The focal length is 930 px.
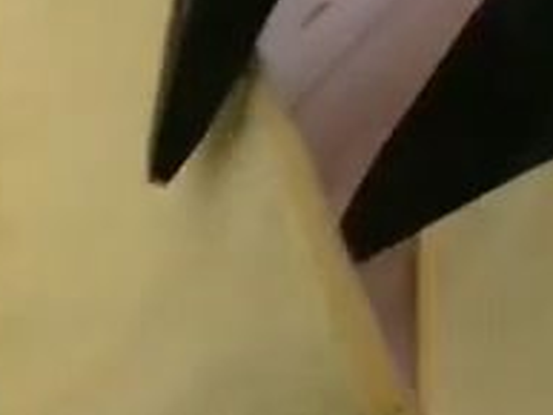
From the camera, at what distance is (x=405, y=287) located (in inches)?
12.08

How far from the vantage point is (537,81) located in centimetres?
16.9

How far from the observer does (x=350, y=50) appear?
1.054 ft

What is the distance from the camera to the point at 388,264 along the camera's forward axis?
30.8 centimetres

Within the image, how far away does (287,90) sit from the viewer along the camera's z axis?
0.316 meters

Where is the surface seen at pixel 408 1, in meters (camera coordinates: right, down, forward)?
(0.046, -0.070, 0.327)

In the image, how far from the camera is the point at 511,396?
30.1 centimetres

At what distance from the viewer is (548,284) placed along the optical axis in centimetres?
30.9

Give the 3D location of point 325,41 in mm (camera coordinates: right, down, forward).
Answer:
(17, -55, 321)

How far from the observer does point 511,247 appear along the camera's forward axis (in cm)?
31.0

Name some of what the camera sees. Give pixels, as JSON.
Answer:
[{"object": "yellow towel", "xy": [368, 410]}]
